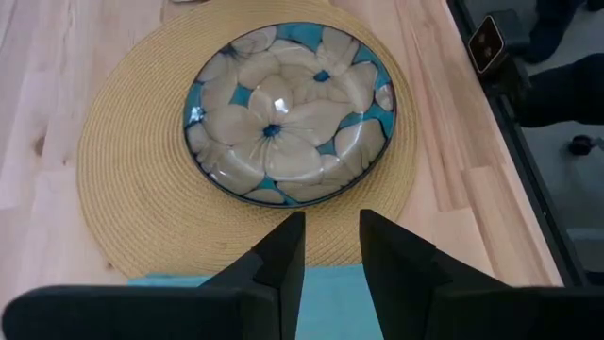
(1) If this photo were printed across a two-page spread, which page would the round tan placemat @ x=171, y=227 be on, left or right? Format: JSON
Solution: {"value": "left"}
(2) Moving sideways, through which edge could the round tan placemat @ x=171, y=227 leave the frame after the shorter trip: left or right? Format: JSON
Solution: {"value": "left"}
